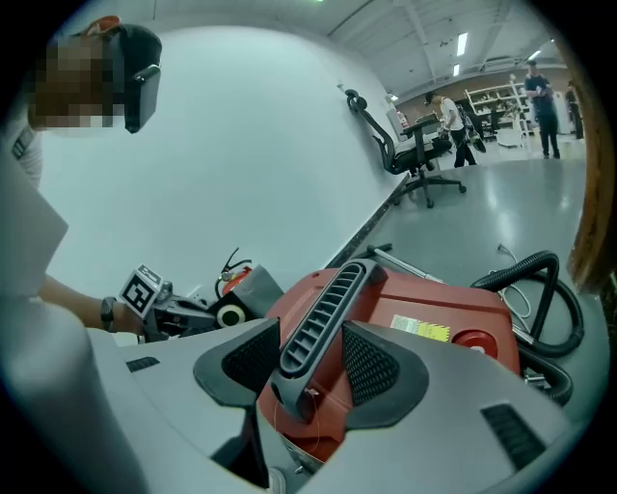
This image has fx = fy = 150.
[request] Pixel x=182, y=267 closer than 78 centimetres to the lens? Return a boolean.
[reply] True
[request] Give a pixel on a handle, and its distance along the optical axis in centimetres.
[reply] x=326, y=303, 10.6 centimetres
